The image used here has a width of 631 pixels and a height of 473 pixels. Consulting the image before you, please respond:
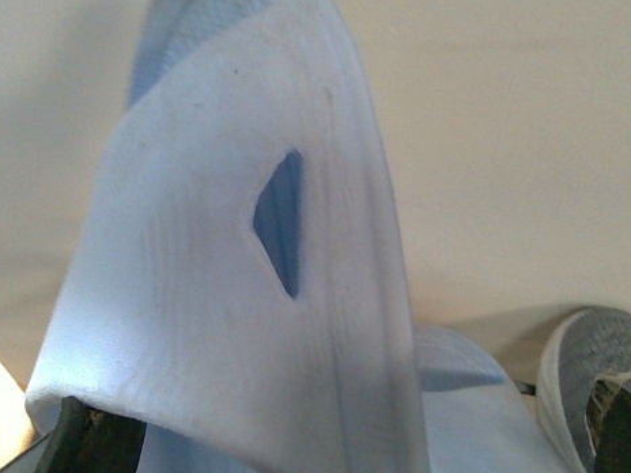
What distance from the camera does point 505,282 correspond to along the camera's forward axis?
13.12 inches

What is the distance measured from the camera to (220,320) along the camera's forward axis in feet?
0.288

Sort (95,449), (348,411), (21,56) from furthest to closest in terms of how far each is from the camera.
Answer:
1. (21,56)
2. (348,411)
3. (95,449)

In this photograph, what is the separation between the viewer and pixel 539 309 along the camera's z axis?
0.354 m

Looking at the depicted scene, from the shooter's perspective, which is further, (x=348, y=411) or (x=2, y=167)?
(x=2, y=167)

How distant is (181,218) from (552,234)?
0.253 meters

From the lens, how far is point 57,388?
0.081m

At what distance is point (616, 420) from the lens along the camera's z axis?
91 millimetres

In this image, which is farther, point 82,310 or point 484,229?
point 484,229

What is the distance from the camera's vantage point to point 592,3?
20.1 cm

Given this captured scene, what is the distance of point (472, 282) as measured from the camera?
1.100ft

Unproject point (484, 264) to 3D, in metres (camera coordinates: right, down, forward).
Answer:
(0.100, 0.017, 0.321)

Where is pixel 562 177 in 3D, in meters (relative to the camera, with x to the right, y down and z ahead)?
(0.120, -0.029, 0.266)

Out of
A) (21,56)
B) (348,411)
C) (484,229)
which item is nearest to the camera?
(348,411)

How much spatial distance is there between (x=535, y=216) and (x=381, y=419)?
21.0cm

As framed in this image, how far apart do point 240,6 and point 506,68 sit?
11.6 cm

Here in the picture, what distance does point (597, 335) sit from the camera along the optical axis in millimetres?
332

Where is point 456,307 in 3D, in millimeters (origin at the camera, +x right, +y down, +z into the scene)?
(94, 48, 359)

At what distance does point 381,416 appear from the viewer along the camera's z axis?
0.111 meters

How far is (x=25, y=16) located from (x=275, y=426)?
0.203 metres

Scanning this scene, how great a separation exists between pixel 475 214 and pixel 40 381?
0.245m

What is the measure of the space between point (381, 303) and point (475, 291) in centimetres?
23.9

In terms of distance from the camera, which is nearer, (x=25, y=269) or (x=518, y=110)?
(x=518, y=110)
